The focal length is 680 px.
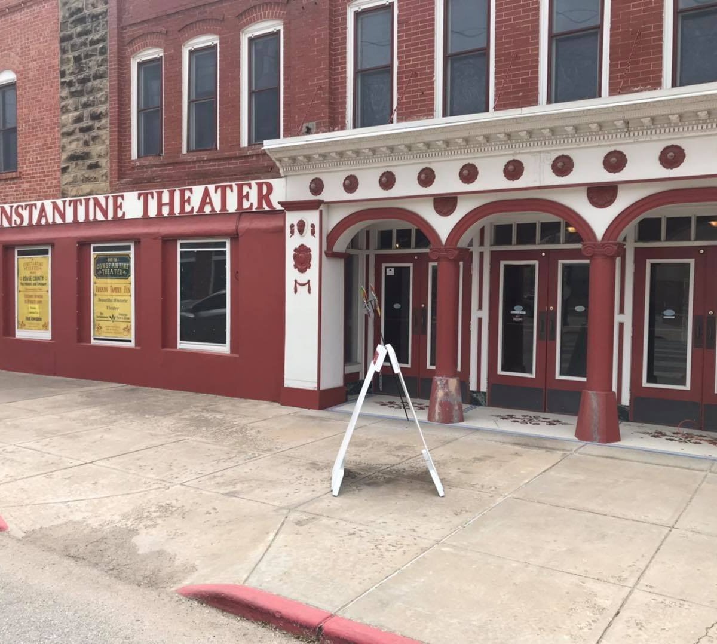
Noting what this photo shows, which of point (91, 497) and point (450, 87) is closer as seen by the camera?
point (91, 497)

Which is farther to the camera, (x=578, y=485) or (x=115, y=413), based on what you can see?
(x=115, y=413)

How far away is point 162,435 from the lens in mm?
8625

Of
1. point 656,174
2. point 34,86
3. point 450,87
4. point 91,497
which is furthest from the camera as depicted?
point 34,86

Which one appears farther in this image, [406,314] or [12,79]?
[12,79]

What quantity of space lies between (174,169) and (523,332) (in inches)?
263

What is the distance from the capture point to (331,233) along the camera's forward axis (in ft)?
33.9

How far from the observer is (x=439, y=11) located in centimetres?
956

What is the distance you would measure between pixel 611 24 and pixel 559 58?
2.36 ft

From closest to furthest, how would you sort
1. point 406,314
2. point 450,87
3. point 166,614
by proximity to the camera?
point 166,614
point 450,87
point 406,314

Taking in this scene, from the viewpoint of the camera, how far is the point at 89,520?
18.5ft

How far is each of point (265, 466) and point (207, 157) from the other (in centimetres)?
643

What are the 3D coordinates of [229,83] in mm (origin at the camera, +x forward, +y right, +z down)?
(11406, -2178, -4010)

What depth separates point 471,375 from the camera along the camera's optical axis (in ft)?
34.7

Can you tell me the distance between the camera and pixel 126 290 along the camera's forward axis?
12656 mm

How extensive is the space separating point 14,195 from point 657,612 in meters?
14.5

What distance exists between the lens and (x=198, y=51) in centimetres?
1187

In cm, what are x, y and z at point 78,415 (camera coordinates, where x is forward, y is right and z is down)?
(977, -404, 135)

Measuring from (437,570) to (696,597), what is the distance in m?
1.62

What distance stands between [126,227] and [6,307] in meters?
4.21

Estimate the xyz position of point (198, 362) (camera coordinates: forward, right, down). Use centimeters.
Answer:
(1167, -276, 69)

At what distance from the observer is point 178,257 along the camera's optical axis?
1191cm

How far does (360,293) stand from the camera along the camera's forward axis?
1148 cm
